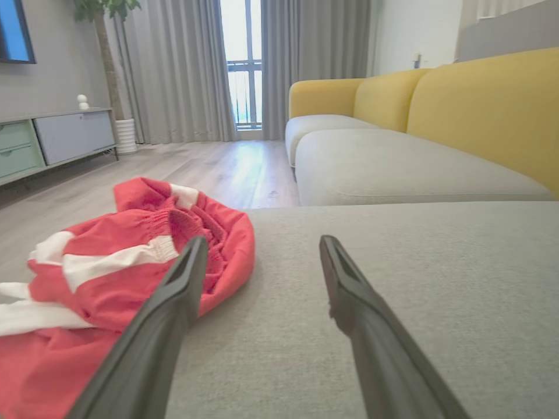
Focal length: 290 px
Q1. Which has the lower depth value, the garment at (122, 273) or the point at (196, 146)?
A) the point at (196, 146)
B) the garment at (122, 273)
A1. B) the garment at (122, 273)

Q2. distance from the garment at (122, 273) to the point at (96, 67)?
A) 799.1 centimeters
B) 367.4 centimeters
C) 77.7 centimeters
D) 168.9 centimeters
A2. B) 367.4 centimeters

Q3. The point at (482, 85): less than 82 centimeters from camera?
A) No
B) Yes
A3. A) No

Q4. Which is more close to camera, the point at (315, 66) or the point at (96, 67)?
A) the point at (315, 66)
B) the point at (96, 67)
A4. B) the point at (96, 67)

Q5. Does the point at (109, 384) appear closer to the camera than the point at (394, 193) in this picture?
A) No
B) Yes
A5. B) Yes

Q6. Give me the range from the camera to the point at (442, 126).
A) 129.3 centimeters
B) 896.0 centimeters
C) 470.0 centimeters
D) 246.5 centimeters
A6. A) 129.3 centimeters

